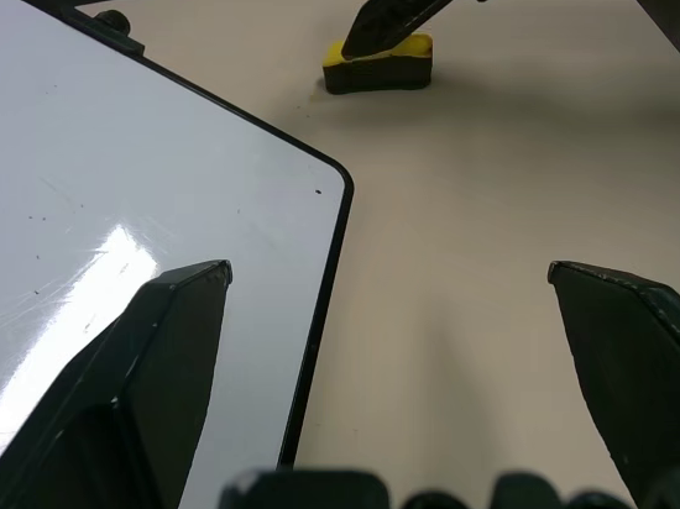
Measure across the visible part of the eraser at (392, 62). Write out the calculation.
Physical span ≈ 6.8 cm
Edges: (322, 67), (432, 60)
Apparent span = sqrt((432 - 322)^2 + (67 - 60)^2) = 110 px
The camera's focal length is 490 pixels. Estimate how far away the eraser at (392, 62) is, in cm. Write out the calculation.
Depth = focal length * physical span / apparent span = 490 * 6.8 / 110 = 30.3 cm
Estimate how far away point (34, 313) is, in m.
0.12
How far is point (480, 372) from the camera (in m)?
0.16
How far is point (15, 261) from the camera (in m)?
0.13
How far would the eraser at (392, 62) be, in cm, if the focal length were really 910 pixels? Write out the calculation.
Depth = focal length * physical span / apparent span = 910 * 6.8 / 110 = 56.3 cm
